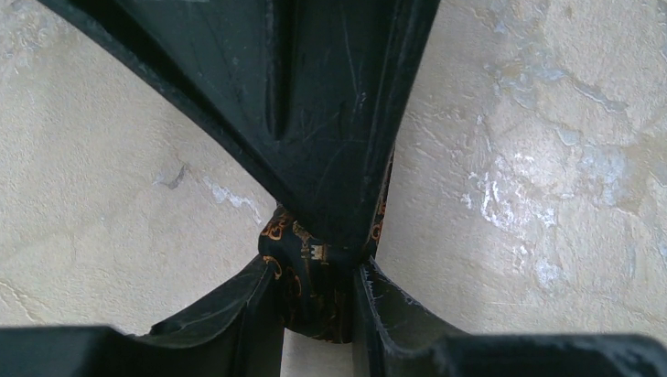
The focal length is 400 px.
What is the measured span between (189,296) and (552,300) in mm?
141

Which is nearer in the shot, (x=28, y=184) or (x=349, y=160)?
(x=349, y=160)

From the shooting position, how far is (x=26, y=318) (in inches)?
6.55

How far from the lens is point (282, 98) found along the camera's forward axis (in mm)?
78

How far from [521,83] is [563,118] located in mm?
21

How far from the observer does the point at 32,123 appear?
174 mm

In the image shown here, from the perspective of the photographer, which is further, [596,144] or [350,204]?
[596,144]

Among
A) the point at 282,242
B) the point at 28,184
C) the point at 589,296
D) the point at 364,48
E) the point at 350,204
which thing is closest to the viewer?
the point at 364,48

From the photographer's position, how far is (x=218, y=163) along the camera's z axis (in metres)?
0.164

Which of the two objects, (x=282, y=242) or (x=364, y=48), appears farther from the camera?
(x=282, y=242)

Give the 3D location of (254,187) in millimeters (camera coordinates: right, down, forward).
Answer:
(-32, -1, 162)

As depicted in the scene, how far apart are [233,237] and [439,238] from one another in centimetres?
8.2

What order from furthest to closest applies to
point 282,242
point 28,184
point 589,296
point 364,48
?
point 28,184 → point 589,296 → point 282,242 → point 364,48

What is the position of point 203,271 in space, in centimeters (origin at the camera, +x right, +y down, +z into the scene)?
(-5.3, 3.3, 16.1)

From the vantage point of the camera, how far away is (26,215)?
170mm

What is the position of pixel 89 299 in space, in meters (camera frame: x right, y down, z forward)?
(-0.101, 0.046, 0.165)

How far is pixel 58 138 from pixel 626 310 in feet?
0.788

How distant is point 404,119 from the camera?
15.8 cm

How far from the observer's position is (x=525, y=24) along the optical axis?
0.515 ft

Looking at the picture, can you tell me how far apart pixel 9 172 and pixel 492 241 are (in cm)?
20.6

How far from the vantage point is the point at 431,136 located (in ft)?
0.514

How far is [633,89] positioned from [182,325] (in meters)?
0.177

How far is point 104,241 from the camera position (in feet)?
0.545
